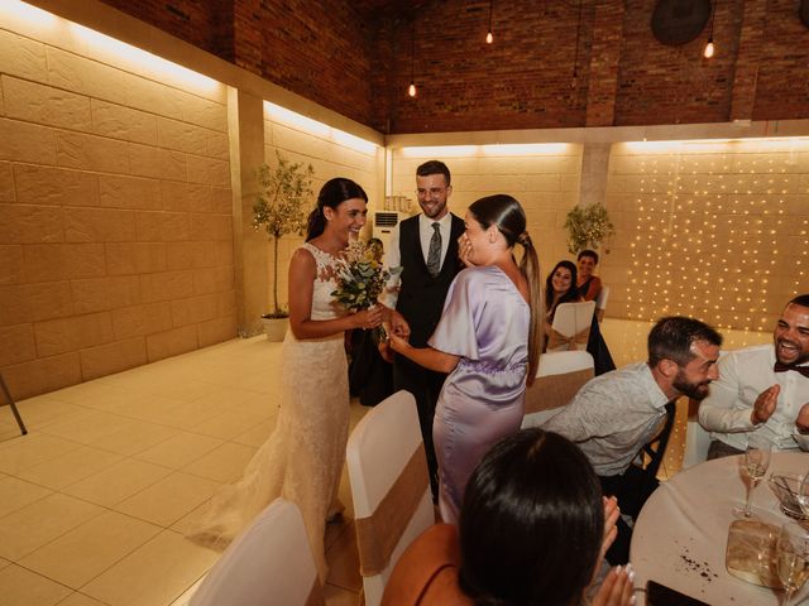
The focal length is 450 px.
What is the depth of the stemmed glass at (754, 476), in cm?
125.4
